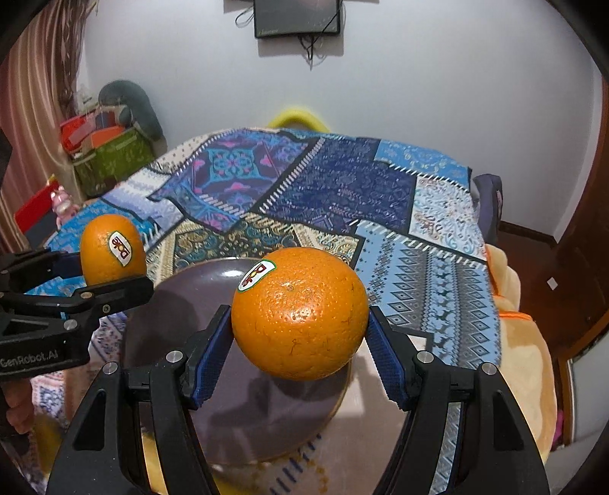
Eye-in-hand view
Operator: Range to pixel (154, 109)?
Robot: The camera is separated from pixel (154, 109) by 109.4 cm.
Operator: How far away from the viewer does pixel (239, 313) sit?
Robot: Seen from the camera, pixel (239, 313) lies at a depth of 10.0 cm.
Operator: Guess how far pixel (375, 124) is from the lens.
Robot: The scene depth at pixel (375, 124) is 100.3 cm.
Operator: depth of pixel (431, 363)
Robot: The range from the camera to pixel (431, 363) is 6.7 cm.
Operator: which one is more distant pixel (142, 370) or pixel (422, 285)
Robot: Between pixel (142, 370) and pixel (422, 285), the more distant from the lens is pixel (422, 285).
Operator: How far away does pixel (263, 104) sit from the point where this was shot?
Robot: The distance between the lens and pixel (263, 104) is 104.1 cm.
